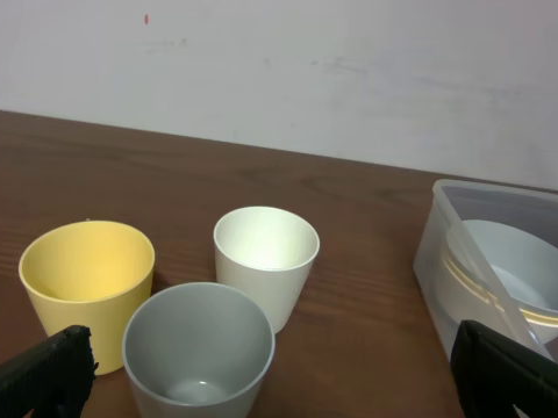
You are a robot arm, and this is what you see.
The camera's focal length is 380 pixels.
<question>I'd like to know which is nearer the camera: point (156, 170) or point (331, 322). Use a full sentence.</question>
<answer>Checking point (156, 170) against point (331, 322), the one with less depth is point (331, 322).</answer>
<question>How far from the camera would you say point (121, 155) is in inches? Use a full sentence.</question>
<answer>Looking through the camera, point (121, 155) is about 20.5 inches away.</answer>
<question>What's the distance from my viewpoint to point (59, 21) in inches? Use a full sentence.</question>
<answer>The camera is separated from point (59, 21) by 20.6 inches.</answer>
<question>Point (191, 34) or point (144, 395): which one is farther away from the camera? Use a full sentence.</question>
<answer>Out of point (191, 34) and point (144, 395), the one further from the camera is point (191, 34).</answer>
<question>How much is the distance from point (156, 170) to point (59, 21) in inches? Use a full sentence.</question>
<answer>distance from point (156, 170) to point (59, 21) is roughly 10.3 inches</answer>
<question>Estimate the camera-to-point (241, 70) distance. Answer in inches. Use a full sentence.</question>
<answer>Seen from the camera, point (241, 70) lies at a depth of 21.7 inches.</answer>
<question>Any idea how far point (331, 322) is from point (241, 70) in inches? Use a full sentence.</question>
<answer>Going straight from point (331, 322) to point (241, 70) covers 15.3 inches.</answer>
